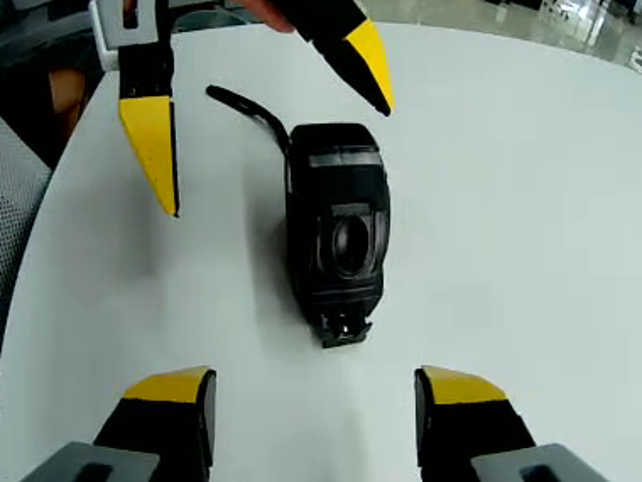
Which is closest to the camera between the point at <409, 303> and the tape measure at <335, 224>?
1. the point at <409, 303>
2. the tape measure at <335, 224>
2
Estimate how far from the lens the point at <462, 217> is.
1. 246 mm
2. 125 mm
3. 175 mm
1
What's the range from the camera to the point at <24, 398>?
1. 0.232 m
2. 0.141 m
2
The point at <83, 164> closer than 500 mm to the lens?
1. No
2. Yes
2
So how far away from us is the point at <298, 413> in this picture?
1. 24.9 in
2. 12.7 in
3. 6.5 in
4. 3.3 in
3
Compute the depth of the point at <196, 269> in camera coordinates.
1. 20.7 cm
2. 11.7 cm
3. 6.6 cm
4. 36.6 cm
1
